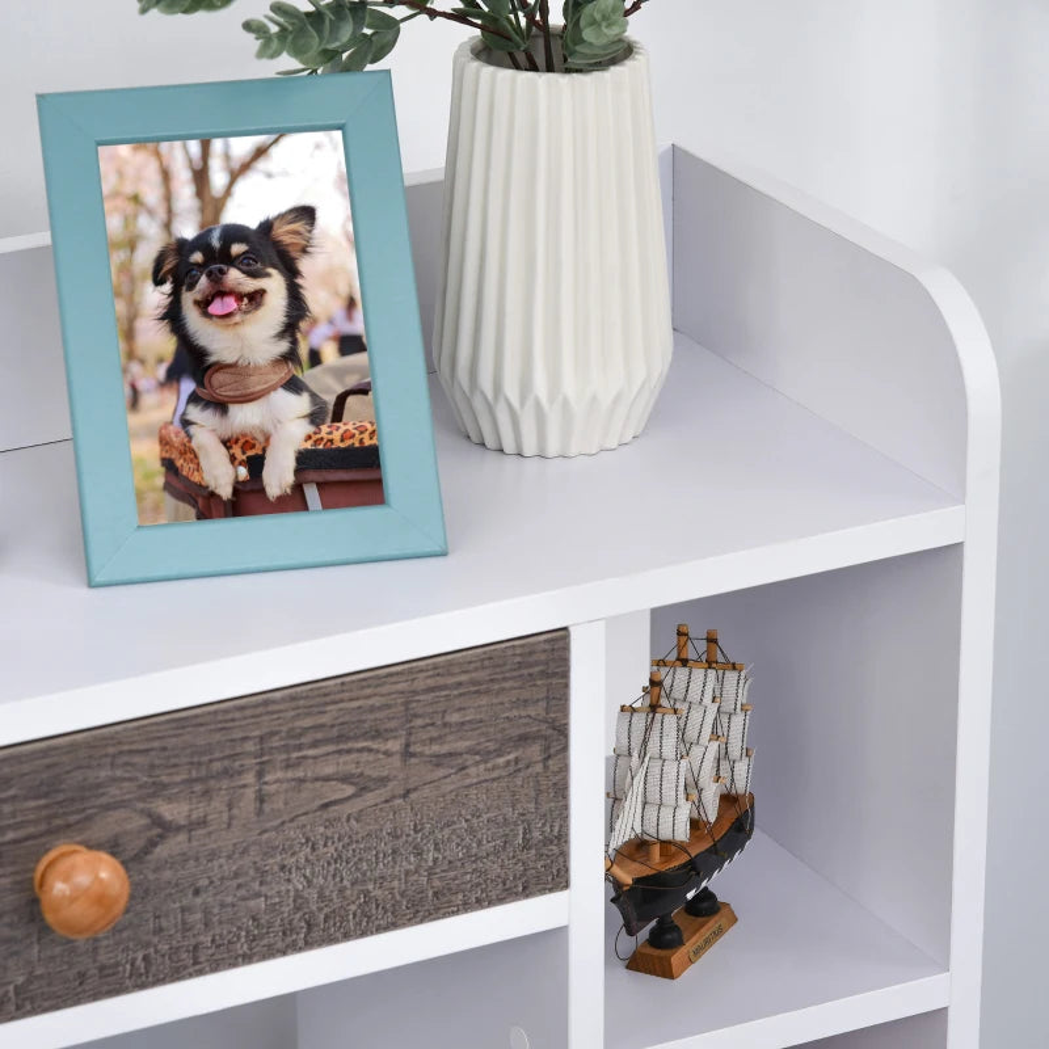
[request] how far is the model sailing ship at [681, 803] from the picture frame border at [104, 358] in real life
[reply] 0.309 metres
[request] Next: the picture frame border or the surface at [742, 262], which is closer to the camera?
[reply] The picture frame border
[request] Say the depth of the model sailing ship.
[reply] 1.058 metres
[request] how far is the surface at [742, 262] from the white ribbed vase at [552, 256] in real life
[reply] 0.136 metres
[request] What distance is the surface at [576, 866] from the camera at?
[reply] 0.959 metres
[request] For this image, determine the depth of the white ribbed vase.
[reply] 0.987 metres
[request] What's the camera's distance to the surface at [383, 196]?
[reply] 0.945 metres
[request] How distant is the surface at [383, 196] from the surface at [213, 592]?
[reply] 0.160 metres
